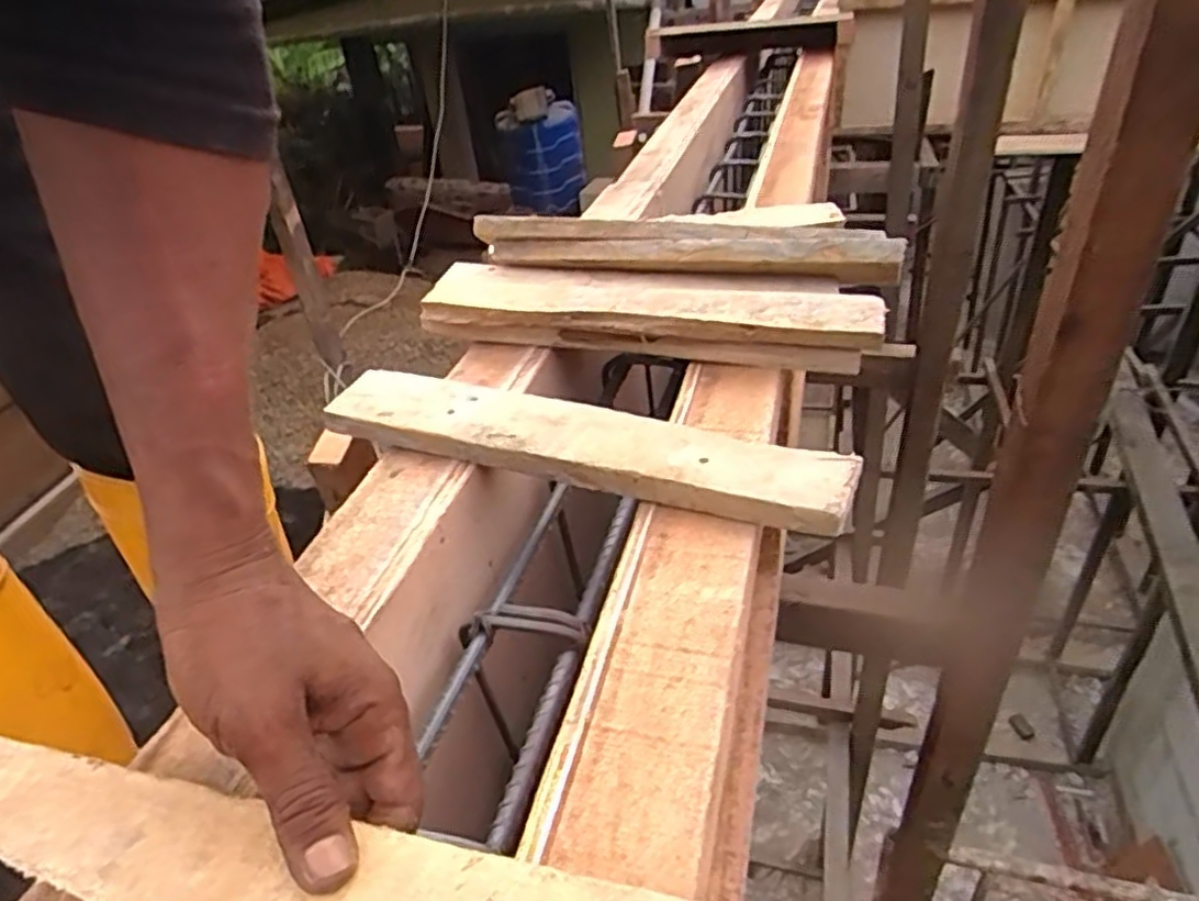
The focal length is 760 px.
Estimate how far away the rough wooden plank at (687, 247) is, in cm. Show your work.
Edges: (475, 233), (905, 257)
Real size ≈ 35.5 cm
Size in the image = √((905 − 475)² + (257 − 233)²) = 431 px
Distance = focal length × real size / size in the image = 760 × 35.5 / 431 = 62.6 cm
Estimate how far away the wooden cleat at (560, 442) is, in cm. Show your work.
Edges: (334, 399), (853, 500)
Real size ≈ 32.5 cm
Size in the image = √((853 − 334)² + (500 − 399)²) = 529 px
Distance = focal length × real size / size in the image = 760 × 32.5 / 529 = 46.7 cm
